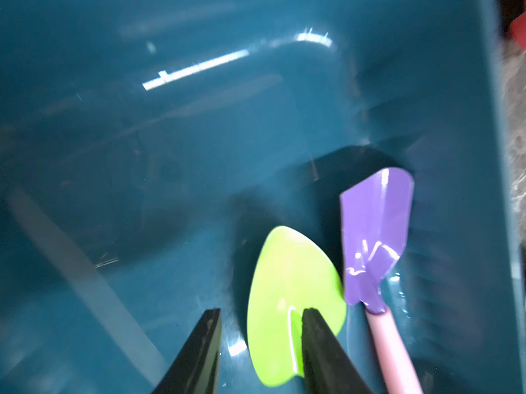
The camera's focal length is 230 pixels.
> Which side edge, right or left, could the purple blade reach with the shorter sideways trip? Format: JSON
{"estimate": "right"}
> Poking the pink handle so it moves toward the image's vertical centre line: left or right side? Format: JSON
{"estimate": "right"}
